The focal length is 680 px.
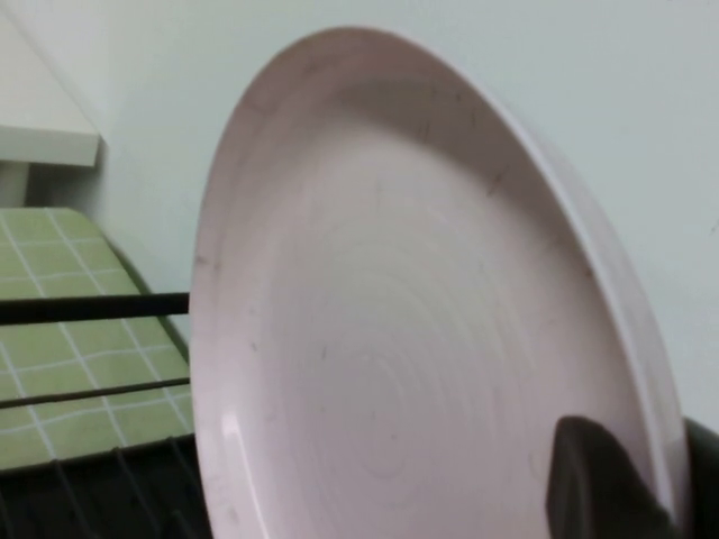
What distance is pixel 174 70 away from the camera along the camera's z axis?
531 millimetres

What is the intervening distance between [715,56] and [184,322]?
343 millimetres

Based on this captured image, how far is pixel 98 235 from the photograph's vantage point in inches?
20.58

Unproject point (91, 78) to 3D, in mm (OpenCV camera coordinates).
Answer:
(-252, -196, 653)

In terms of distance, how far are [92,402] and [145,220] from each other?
0.736 feet

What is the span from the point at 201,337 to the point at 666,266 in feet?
0.574

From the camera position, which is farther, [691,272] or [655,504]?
[691,272]

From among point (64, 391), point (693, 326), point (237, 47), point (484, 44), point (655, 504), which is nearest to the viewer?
point (655, 504)

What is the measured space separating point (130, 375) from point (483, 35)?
0.274 m

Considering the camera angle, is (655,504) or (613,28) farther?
(613,28)

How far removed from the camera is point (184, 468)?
1.144 ft

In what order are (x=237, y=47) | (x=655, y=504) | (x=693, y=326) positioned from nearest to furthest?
(x=655, y=504), (x=693, y=326), (x=237, y=47)

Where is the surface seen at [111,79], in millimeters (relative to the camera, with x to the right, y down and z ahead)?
(-221, -185, 618)

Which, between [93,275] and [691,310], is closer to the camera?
[691,310]

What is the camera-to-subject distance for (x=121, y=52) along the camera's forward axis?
0.600 meters

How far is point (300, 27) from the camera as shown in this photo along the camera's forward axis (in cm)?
41.1

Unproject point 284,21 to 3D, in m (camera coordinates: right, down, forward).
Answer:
(-0.045, -0.162, 0.422)

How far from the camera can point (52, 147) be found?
635 millimetres

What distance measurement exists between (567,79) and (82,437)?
294 mm

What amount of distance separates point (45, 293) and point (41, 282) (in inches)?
0.50

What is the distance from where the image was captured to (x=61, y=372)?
15.54 inches

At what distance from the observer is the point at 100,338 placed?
0.428m

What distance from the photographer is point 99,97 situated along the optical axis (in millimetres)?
640
